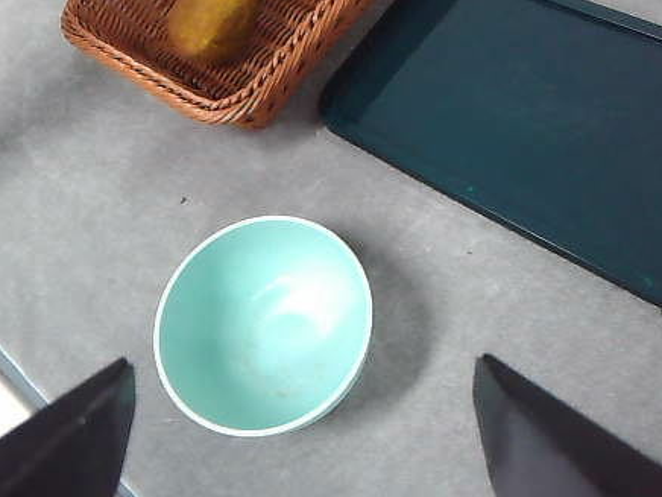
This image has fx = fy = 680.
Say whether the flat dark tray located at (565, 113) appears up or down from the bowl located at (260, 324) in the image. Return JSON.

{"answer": "up"}

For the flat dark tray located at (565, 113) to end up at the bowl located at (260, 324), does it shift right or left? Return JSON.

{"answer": "left"}

